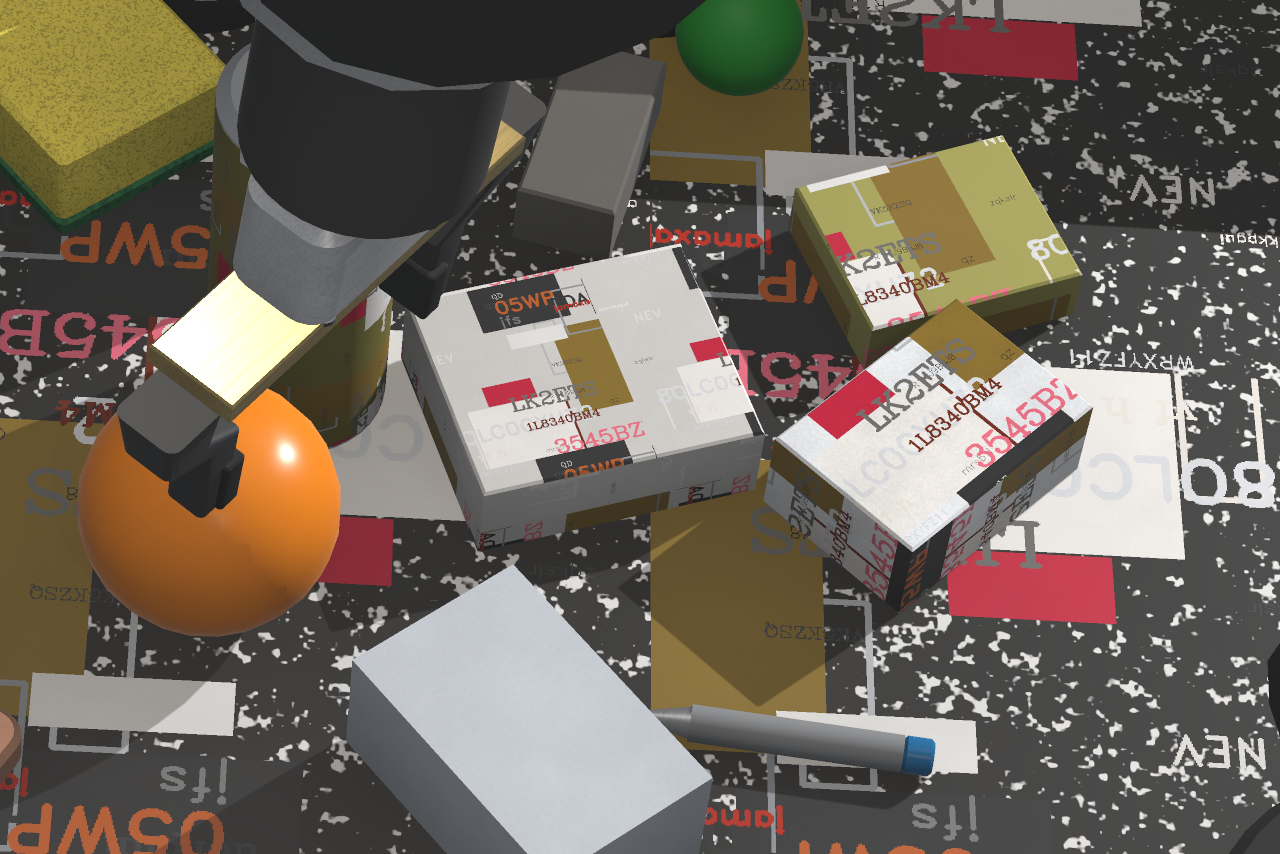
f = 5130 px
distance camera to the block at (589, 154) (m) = 1.5
